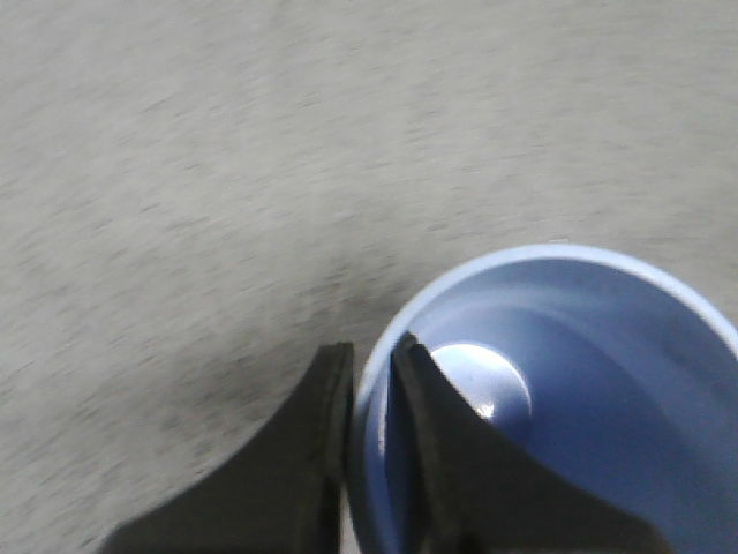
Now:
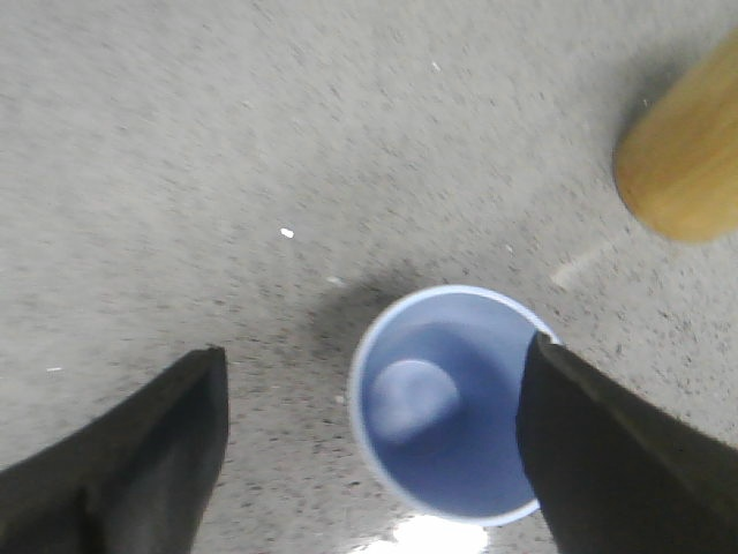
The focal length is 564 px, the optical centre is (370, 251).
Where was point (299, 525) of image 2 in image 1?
hidden
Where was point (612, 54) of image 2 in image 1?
out of view
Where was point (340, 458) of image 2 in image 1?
hidden
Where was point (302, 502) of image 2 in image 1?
hidden
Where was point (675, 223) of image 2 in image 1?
out of view
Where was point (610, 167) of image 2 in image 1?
out of view
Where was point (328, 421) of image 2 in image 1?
hidden
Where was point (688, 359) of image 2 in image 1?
out of view
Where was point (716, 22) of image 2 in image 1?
out of view
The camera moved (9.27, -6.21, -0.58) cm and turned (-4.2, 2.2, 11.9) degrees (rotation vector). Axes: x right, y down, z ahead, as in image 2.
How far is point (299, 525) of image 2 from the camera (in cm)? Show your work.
Same point in image 1: hidden, so can't triangulate
Estimated depth ≈ 26.7 cm
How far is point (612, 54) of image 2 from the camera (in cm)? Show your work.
Same point in image 1: out of view, so can't triangulate
Estimated depth ≈ 35.6 cm
